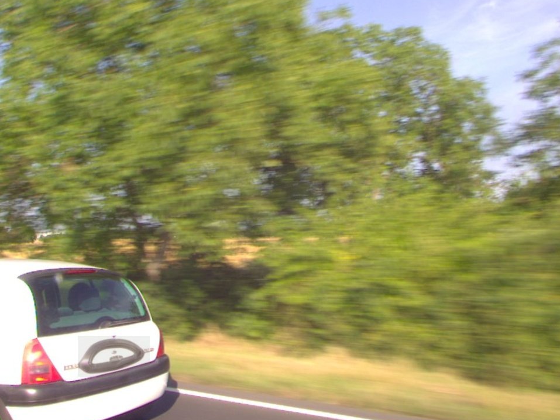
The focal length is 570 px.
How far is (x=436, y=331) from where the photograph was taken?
8.16 metres

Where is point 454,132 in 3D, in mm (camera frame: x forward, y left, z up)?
(23240, -6774, 2881)

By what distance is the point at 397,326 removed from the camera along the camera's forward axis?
343 inches

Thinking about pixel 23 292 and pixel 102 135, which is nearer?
pixel 23 292

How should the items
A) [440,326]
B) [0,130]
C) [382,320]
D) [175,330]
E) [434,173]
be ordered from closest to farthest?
[175,330] < [440,326] < [382,320] < [0,130] < [434,173]

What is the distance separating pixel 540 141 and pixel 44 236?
15.0 meters

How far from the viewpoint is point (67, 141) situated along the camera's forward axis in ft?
29.9

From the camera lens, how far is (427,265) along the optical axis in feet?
29.6

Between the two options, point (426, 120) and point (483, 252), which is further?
point (426, 120)

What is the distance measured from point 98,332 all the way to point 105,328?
2.0 inches

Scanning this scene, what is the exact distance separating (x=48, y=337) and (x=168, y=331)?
79 centimetres

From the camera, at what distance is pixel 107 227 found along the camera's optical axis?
37.5 ft

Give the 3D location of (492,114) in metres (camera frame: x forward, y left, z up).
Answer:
(20.02, -7.06, 3.04)

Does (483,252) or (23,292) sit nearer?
(23,292)

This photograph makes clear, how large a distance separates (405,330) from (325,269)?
6.30 ft

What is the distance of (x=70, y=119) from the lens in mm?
9879

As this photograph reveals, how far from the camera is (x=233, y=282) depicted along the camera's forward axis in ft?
46.2

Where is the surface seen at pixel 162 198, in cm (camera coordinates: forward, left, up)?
(861, 180, 16)

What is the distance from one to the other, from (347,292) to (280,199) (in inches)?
150

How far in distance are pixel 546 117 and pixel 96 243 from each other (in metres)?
13.2

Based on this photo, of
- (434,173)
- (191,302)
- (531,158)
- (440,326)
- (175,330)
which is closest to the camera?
(175,330)

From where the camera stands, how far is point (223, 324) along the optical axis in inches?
467

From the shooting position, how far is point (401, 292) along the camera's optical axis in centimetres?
891
